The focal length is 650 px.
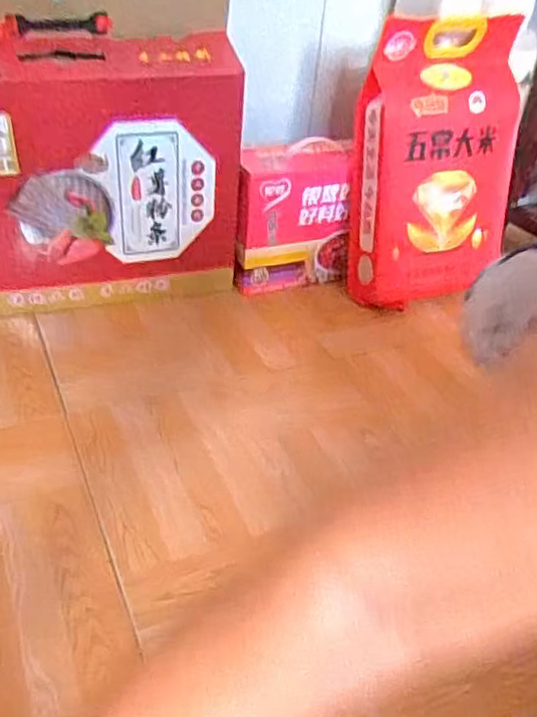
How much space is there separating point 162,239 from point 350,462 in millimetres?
449

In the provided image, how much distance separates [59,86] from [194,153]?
0.193 m

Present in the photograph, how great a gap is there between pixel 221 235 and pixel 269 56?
1.558ft

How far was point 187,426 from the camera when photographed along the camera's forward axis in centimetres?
82.0

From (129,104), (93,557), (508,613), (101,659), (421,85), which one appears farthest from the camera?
(421,85)

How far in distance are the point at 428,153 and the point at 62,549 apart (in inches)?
29.62

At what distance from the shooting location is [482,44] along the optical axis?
0.990 m

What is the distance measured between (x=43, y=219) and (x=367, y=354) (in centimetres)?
50.0

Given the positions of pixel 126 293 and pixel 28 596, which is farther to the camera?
pixel 126 293

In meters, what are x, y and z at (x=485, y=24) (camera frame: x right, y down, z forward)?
(0.301, -0.461, 0.979)

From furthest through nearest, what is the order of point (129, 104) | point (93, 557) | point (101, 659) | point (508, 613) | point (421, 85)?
point (421, 85), point (129, 104), point (93, 557), point (101, 659), point (508, 613)

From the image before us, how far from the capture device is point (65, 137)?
860 mm

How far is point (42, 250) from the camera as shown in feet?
3.055

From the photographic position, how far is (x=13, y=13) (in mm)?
841

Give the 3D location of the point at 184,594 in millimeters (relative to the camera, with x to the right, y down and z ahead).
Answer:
(-85, 237, 622)

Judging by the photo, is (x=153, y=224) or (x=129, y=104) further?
(x=153, y=224)

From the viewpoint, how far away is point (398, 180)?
100.3cm

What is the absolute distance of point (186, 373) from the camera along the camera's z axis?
0.911 metres

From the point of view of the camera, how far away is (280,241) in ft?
3.468

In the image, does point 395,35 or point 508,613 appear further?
point 395,35

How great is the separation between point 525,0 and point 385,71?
0.767 ft

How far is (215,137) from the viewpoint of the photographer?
3.048ft

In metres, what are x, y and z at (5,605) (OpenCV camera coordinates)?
(-0.254, 0.238, 0.591)
